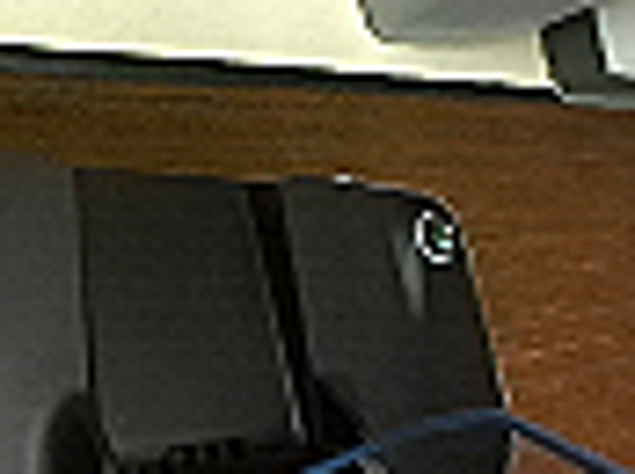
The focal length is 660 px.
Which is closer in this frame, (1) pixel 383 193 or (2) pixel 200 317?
(2) pixel 200 317

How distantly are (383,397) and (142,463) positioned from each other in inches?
8.85

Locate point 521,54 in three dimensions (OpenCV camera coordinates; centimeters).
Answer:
(35.4, -32.3, 124.1)

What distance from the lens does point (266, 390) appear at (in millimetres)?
569

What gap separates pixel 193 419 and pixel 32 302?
0.519ft

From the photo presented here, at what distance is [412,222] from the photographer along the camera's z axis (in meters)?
0.696

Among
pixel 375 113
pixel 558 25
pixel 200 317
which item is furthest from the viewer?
pixel 558 25

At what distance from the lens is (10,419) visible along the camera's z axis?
420 mm

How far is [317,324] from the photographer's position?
586 mm

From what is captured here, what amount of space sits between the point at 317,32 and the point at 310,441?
0.656m

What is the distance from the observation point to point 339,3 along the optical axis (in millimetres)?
1032

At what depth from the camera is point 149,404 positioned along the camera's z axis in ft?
1.652

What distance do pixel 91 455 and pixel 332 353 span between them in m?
0.227

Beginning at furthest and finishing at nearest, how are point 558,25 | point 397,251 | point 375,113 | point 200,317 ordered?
point 558,25, point 375,113, point 397,251, point 200,317

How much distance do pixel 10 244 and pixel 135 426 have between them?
0.166 meters

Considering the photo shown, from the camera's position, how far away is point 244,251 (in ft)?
2.026

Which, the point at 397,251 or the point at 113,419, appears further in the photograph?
the point at 397,251

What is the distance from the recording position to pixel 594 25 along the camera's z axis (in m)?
1.212

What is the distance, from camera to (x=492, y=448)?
2.220 ft

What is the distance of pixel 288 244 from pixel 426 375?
0.185 m

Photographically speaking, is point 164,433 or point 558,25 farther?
point 558,25

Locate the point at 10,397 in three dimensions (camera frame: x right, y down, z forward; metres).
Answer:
(-0.206, 0.109, 0.424)

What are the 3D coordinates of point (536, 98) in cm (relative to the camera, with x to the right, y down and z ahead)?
(38.3, -24.8, 125.7)
